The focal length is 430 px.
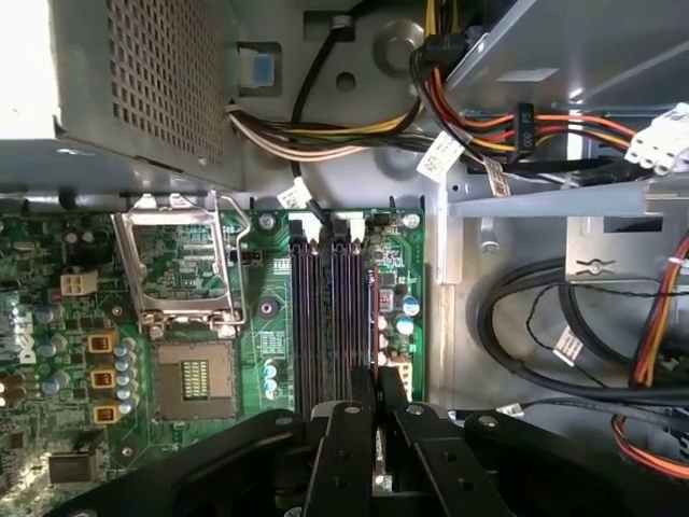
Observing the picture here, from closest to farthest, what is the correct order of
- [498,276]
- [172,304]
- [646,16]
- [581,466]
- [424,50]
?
[581,466] → [646,16] → [424,50] → [172,304] → [498,276]

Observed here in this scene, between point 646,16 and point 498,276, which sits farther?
point 498,276

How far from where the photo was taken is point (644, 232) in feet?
0.58

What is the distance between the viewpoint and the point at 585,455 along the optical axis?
3.59 inches

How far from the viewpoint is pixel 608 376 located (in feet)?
0.78

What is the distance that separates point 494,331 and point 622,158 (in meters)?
0.11

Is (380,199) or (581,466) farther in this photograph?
(380,199)

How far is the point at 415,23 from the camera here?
0.21 meters

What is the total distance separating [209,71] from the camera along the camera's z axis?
0.523 ft

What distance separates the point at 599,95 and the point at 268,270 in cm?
16.8

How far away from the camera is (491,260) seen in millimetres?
233

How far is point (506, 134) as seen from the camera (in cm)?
19.1

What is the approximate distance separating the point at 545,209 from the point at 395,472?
0.275 ft

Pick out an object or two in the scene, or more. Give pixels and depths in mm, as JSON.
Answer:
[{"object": "open CPU socket", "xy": [195, 377], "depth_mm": 217}, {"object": "ram", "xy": [374, 324], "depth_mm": 211}]

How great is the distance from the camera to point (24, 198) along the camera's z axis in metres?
0.21

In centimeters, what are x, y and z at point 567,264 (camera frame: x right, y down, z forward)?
(9.3, 0.0, 17.7)

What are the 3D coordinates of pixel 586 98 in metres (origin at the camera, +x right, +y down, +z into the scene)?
(0.104, -0.072, 0.183)

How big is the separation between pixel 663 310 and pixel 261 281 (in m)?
0.18
